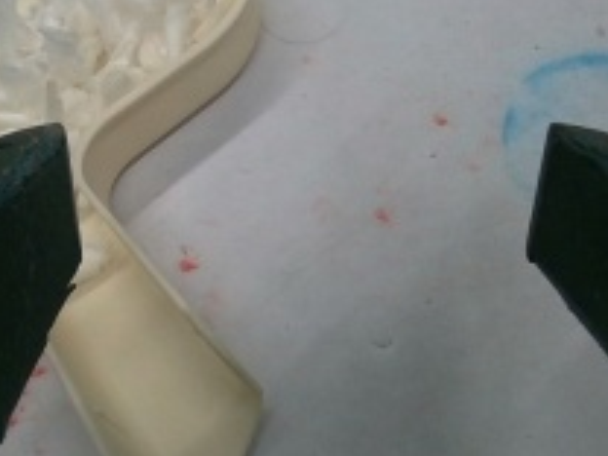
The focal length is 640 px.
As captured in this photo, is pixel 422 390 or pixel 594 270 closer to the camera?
pixel 594 270

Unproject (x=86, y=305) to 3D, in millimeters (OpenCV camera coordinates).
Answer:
(-51, 18, 145)

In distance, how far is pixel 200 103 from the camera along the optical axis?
0.165 m

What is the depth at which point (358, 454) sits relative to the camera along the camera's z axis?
0.393 feet

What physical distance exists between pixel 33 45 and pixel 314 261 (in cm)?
9.1

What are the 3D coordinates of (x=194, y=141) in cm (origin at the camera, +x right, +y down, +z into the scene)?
(-2.9, -2.3, 16.5)

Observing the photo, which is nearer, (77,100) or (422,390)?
(422,390)

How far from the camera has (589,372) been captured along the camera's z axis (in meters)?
0.120

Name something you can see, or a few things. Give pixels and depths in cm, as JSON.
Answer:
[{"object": "cream dustpan", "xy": [156, 130], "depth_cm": 16.0}]

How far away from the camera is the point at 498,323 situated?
127mm

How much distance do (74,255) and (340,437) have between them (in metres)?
0.060

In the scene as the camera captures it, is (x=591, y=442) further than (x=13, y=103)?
No

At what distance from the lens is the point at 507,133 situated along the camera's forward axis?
14.9 centimetres

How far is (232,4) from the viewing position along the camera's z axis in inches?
6.46

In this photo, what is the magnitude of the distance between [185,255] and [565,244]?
0.275 feet

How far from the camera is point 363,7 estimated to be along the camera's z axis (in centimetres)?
17.8

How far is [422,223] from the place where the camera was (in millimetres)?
141

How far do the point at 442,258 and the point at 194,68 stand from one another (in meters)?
0.075
